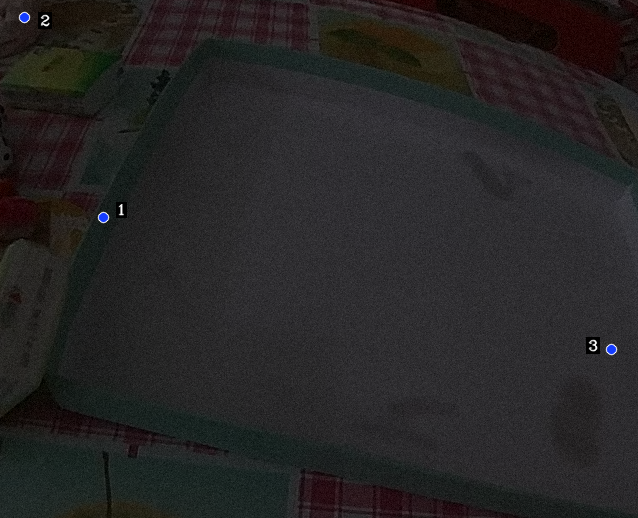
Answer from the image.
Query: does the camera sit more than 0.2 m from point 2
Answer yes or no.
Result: yes
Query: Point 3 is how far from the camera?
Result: about 0.25 m
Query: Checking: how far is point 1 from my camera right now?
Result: about 0.20 m
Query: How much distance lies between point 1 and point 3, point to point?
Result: about 0.25 m
